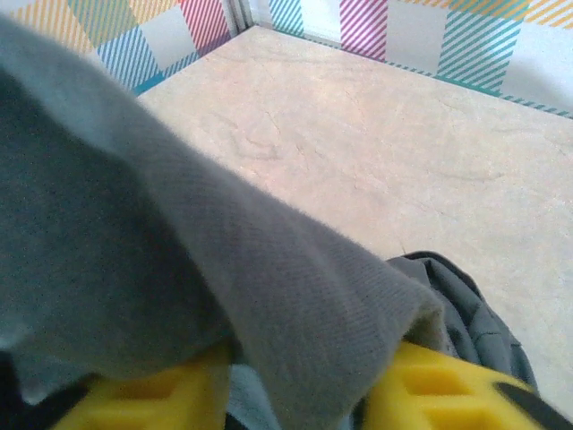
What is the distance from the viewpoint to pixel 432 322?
0.082 m

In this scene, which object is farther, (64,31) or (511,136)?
(64,31)

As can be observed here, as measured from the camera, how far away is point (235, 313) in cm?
6.3

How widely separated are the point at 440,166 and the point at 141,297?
37.6 cm

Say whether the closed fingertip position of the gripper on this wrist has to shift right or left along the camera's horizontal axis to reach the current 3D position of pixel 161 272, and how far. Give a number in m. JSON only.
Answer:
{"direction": "left", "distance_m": 0.026}

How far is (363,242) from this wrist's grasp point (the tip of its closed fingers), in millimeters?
259

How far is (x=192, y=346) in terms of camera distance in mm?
74

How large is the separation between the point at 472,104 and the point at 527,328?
11.13 inches

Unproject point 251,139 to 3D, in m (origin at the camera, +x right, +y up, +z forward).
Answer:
(-0.042, 0.103, 0.469)

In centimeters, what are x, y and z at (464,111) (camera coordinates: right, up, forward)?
(22.2, 12.8, 42.6)

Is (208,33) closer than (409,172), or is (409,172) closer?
(409,172)

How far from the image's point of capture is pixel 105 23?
1.868ft

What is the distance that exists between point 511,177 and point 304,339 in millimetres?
375

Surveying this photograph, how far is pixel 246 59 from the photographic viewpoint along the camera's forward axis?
0.609 metres

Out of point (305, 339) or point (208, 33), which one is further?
point (208, 33)

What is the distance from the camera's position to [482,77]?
1.485 feet

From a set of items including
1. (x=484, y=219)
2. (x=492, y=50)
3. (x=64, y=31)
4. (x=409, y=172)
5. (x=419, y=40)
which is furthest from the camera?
(x=64, y=31)

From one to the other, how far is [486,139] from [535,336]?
0.223 m

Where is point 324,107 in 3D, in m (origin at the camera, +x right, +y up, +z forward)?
(0.058, 0.150, 0.483)

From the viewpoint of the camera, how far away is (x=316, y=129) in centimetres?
45.6

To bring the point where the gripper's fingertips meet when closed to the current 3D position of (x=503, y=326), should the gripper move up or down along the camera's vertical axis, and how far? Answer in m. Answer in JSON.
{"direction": "down", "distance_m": 0.035}

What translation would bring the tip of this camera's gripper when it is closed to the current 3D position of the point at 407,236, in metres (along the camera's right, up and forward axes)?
(0.118, 0.015, 0.241)

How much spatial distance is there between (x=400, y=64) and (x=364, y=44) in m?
0.068

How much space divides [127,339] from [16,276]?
2.3cm

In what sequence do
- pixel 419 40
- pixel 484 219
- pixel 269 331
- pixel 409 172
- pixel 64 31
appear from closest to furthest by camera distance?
1. pixel 269 331
2. pixel 484 219
3. pixel 409 172
4. pixel 419 40
5. pixel 64 31

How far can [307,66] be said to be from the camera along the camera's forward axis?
0.557 m

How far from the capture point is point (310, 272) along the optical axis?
0.217ft
